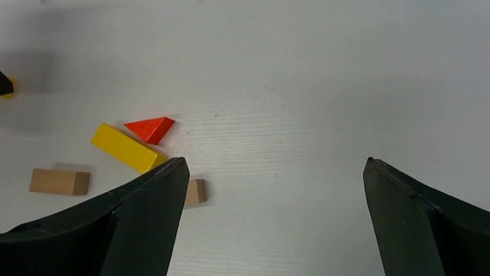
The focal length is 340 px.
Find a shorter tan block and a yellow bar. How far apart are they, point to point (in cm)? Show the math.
Shorter tan block: at (54, 182), depth ≈ 35.3 cm
Yellow bar: at (108, 138), depth ≈ 35.5 cm
Offset in the image plane ≈ 7.2 cm
Depth offset = 35.5 - 35.3 = 0.2 cm
Total distance = √(offset in the image plane² + depth offset²) = √(7.2² + 0.2²) = 7.2 cm
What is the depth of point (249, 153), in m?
0.362
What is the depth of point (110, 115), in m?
0.386
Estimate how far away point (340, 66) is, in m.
0.370
